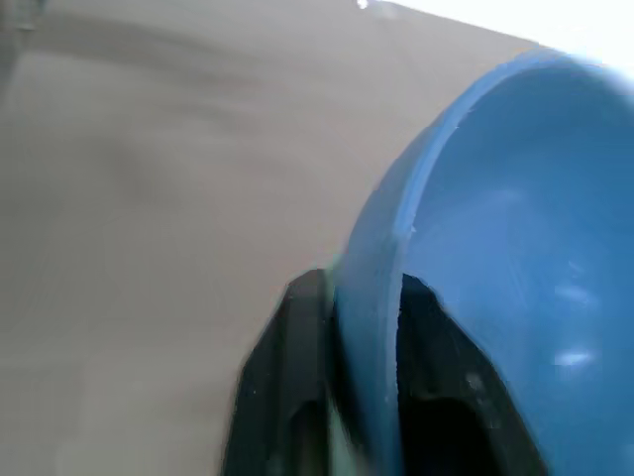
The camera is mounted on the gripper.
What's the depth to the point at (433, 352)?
around 6.0cm

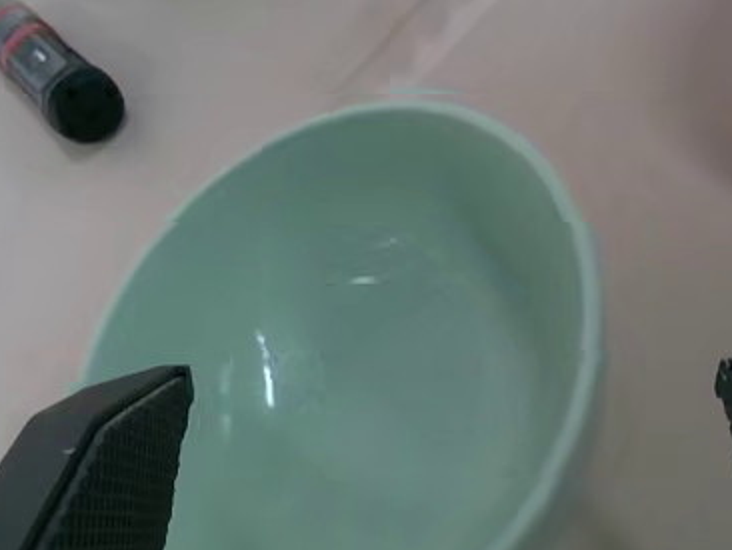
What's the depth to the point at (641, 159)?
around 21.1cm

